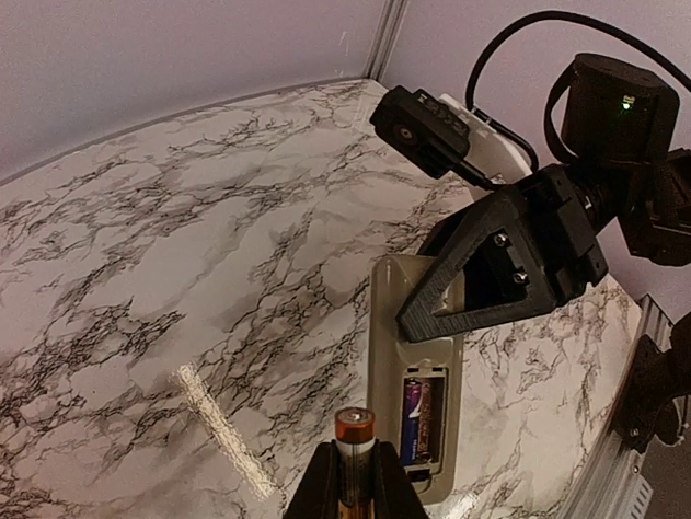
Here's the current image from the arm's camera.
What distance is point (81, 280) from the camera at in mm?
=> Close to 306 millimeters.
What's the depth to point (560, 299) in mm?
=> Close to 165 millimeters.
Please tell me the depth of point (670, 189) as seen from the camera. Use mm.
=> I'd say 174 millimeters.
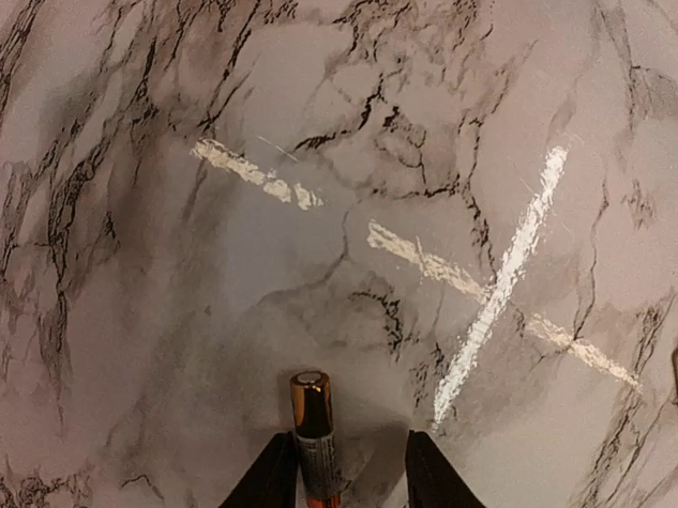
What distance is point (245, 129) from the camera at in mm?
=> Close to 90 millimeters.
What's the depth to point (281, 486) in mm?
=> Close to 72 millimeters.
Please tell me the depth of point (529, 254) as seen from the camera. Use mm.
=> I'd say 93 millimeters.
